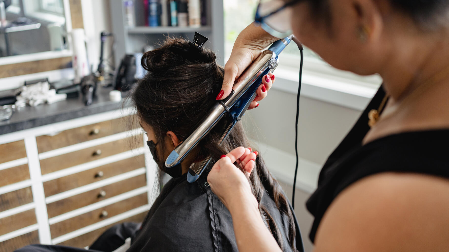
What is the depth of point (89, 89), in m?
1.866
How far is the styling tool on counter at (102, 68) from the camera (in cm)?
206.1
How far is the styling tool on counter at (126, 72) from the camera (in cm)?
194.1
